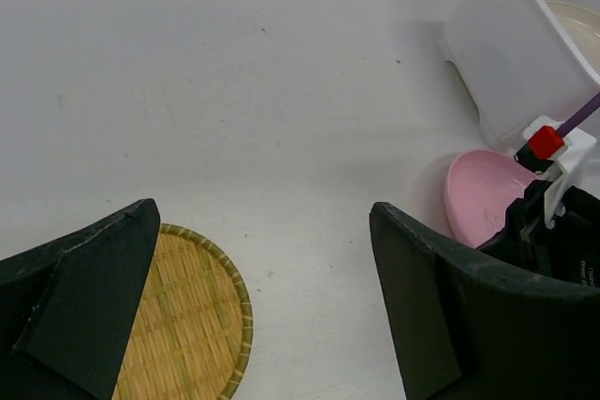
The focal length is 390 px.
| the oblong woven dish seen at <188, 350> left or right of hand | Left |
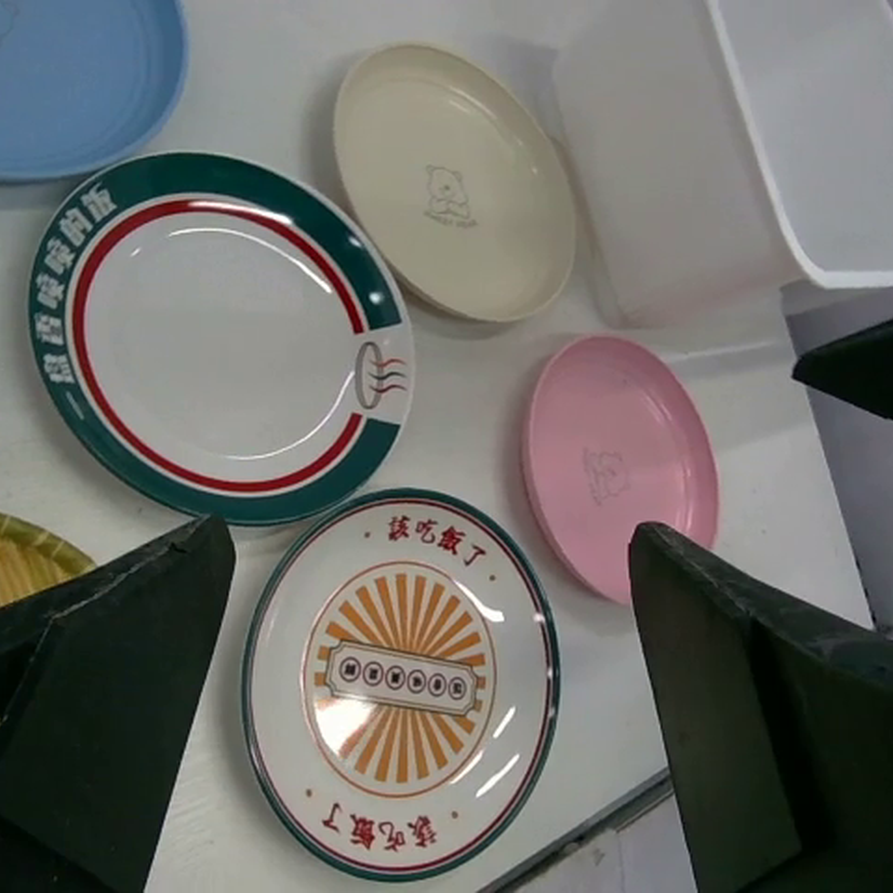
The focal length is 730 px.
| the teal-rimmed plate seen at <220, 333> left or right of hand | Left |
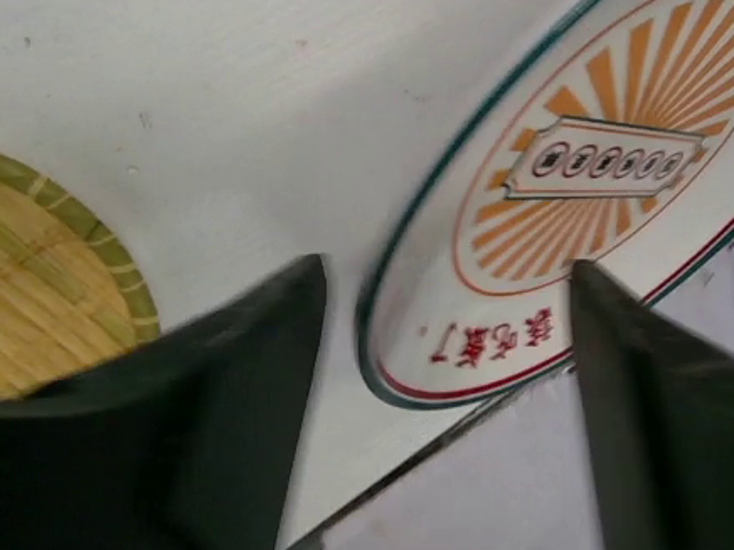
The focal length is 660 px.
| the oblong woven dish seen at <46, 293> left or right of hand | Left |
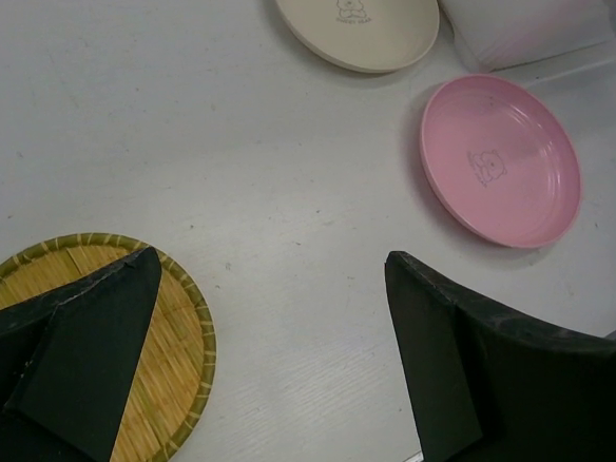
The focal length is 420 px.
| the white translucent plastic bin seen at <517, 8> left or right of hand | Right |
